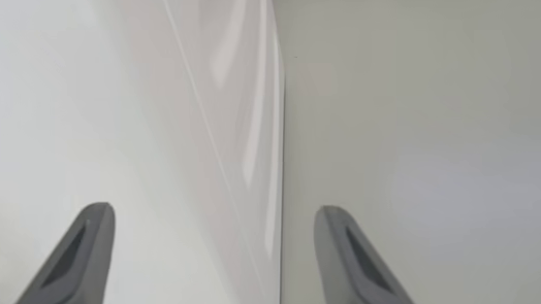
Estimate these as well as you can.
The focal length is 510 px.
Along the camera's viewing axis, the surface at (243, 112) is 373 millimetres out.
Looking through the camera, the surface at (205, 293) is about 298 millimetres away.
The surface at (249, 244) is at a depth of 352 millimetres.
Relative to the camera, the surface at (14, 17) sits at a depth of 164 millimetres.
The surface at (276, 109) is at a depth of 575 millimetres.
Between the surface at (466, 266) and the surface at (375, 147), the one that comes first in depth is the surface at (466, 266).
